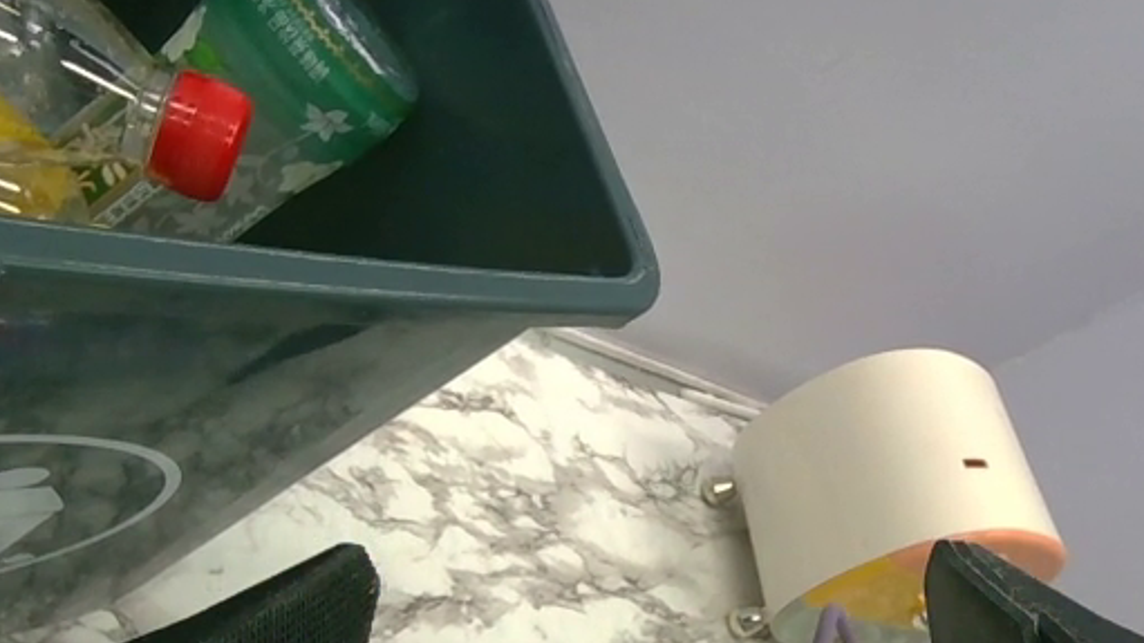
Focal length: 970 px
[request] Of the two sideways gaps around the green bottle located at (278, 34), is the gap to the left border the larger one?
a: yes
b: no
[reply] b
[request] Say the red cap located at (207, 108) is blown leftward. Does it drift toward the edge or the middle of the image?
a: the middle
b: the edge
[reply] b
[request] Which side of the red cap located at (207, 108) would you tap to send it away from the middle of the picture, right or left?
a: left
b: right
[reply] b
[request] To get the green bottle located at (278, 34) out of the picture by the shortest sideways route, do I slide it left or right?
a: left
b: right
[reply] a
